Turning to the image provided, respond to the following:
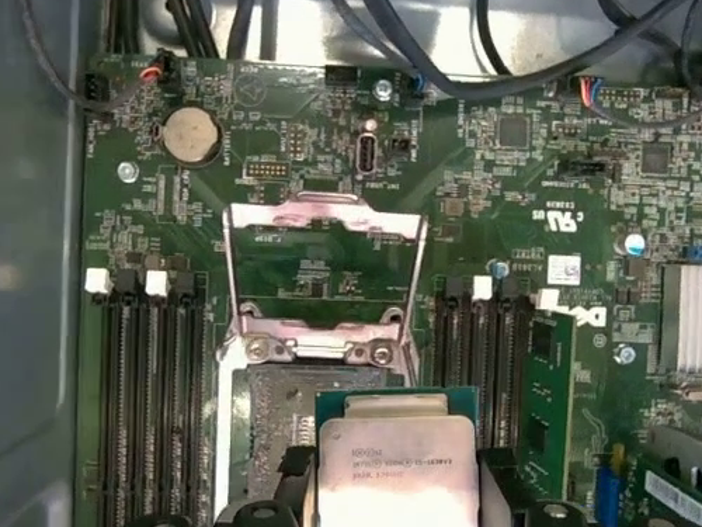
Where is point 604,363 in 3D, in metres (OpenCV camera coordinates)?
(0.101, 0.040, 0.218)

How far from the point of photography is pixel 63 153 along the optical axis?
0.199 metres

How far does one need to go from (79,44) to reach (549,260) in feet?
0.635

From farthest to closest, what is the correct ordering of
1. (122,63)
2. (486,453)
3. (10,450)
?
1. (122,63)
2. (10,450)
3. (486,453)

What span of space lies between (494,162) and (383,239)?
0.053 metres

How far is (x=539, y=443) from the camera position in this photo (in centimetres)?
19.7

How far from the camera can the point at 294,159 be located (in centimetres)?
21.2

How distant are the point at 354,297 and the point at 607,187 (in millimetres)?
109

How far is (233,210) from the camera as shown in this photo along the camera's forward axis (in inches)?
6.57

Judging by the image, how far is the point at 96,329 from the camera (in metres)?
0.210

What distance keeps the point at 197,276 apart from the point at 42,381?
0.204 feet

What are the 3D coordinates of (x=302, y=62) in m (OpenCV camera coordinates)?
(-0.019, -0.081, 0.224)

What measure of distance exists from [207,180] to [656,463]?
190 millimetres

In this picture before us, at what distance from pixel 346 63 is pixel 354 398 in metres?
0.136

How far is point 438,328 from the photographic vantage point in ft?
0.702

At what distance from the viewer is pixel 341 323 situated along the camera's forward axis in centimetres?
21.4

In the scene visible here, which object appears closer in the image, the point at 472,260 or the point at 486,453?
the point at 486,453

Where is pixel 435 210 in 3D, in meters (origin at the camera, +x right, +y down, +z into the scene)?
(0.033, -0.021, 0.214)

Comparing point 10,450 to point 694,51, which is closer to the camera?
point 10,450

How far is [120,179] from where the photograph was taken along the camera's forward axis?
210 mm

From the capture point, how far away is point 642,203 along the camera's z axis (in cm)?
21.7

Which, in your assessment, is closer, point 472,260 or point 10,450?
point 10,450

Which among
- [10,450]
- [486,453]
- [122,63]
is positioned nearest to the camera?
[486,453]
